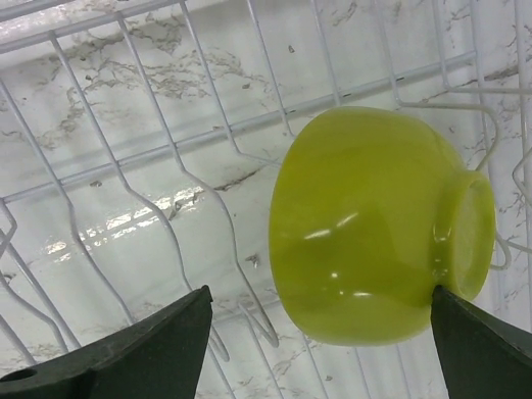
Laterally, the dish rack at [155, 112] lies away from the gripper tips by 4 inches left.
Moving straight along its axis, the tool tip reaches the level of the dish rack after 5 inches.
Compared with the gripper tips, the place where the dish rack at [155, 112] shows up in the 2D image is higher.
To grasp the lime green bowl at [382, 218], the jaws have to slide right.
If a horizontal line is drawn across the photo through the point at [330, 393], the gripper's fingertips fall above it.
